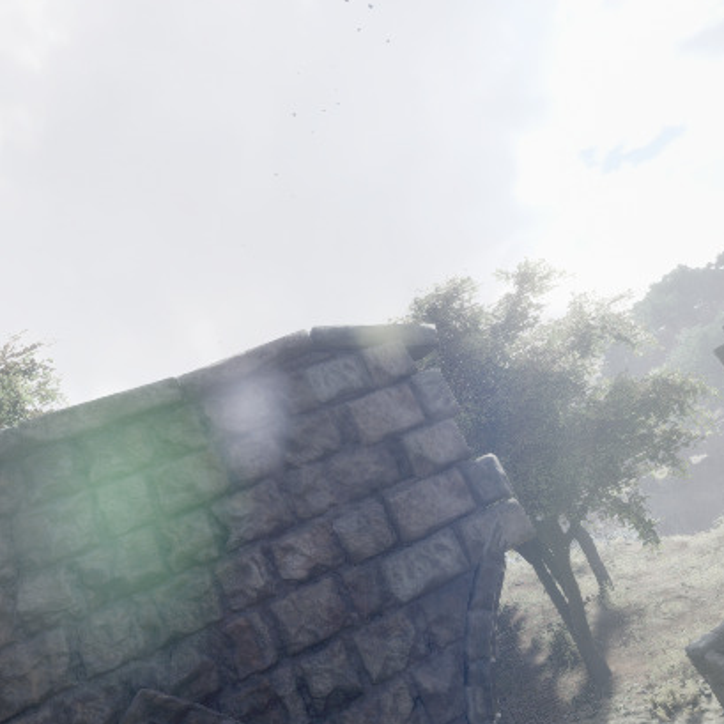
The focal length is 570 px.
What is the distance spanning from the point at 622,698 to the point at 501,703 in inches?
119

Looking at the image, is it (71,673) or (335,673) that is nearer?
(71,673)

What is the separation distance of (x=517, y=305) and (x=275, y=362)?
11.4m

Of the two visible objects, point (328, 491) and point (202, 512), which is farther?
point (328, 491)

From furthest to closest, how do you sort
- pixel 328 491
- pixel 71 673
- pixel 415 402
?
pixel 415 402 > pixel 328 491 > pixel 71 673

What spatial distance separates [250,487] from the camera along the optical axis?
442cm

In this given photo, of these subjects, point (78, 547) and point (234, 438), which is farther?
point (234, 438)

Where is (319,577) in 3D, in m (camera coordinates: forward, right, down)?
(4.25, -0.33, 1.63)

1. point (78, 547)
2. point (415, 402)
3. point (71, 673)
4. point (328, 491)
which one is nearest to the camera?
point (71, 673)

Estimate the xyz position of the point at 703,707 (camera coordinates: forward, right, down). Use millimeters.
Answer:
(11479, 6556, 6705)

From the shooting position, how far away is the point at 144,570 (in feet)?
13.0

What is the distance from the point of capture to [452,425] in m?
5.08

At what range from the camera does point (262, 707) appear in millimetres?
3779

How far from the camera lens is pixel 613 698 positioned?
1294 centimetres

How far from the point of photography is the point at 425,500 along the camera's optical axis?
15.4 feet

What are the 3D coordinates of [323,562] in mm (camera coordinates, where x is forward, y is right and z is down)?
(4302, -312, 1529)

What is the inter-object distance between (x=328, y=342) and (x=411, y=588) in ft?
7.11

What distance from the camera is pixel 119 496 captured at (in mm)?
4141

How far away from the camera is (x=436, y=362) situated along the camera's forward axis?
45.5 ft

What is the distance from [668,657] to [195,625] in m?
13.4

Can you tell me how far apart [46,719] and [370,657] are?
7.02 ft

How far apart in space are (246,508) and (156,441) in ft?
2.94

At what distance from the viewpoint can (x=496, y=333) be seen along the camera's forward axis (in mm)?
15054
